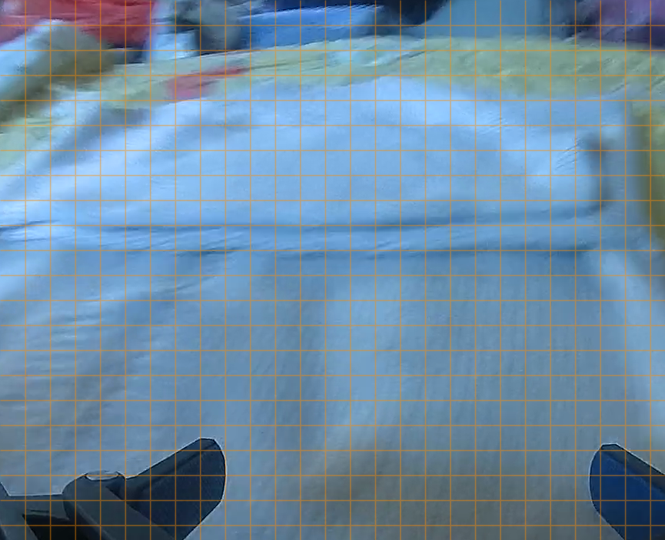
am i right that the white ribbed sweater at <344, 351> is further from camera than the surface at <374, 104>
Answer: No
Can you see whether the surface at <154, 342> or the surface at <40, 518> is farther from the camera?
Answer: The surface at <154, 342>
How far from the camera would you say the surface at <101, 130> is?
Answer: 44.6 cm
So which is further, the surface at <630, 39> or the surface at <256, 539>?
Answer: The surface at <630, 39>
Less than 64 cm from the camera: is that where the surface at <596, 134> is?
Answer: Yes
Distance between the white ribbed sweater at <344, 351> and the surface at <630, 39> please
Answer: 182.7 cm
